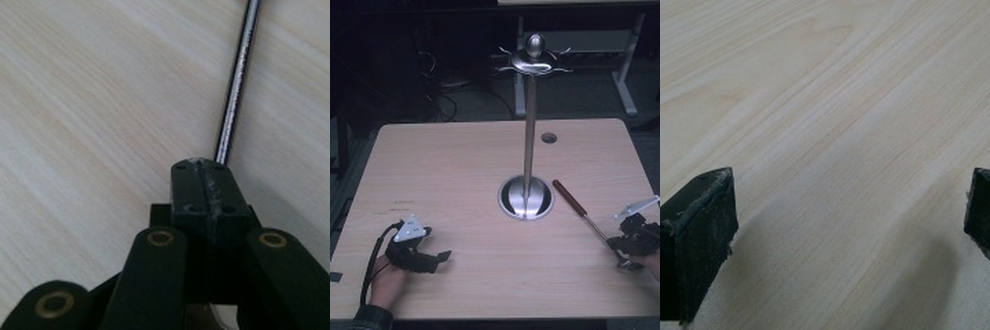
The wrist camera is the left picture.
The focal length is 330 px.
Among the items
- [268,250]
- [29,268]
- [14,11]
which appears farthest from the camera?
[14,11]

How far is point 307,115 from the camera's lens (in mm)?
127

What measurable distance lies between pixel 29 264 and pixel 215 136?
0.282 ft

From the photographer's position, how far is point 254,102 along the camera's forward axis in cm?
12.9

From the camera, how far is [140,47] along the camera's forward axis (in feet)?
0.450

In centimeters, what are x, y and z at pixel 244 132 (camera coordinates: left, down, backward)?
(-3.1, -1.3, -12.8)

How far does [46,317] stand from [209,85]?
10.4 centimetres

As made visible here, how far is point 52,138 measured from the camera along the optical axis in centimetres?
13.2

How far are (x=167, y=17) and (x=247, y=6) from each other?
3.3cm

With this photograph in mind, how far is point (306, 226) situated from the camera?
0.393ft

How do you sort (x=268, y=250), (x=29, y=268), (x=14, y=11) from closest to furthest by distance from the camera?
(x=268, y=250) < (x=29, y=268) < (x=14, y=11)

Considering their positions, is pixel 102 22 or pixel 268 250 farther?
pixel 102 22

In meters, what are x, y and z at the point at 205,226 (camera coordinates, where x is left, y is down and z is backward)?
(-0.009, 0.014, -0.077)

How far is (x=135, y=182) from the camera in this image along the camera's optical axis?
0.127 metres

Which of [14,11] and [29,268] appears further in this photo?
[14,11]

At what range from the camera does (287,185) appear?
0.123m

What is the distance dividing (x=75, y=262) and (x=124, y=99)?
6.6cm

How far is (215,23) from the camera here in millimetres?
137

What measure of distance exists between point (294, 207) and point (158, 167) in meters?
0.053

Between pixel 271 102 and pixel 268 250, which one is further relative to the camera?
pixel 271 102

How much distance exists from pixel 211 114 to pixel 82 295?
0.090 metres

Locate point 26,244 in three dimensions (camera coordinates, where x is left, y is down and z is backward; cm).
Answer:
(5.3, 3.0, -12.5)

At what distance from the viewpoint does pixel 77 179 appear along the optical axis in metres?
0.129
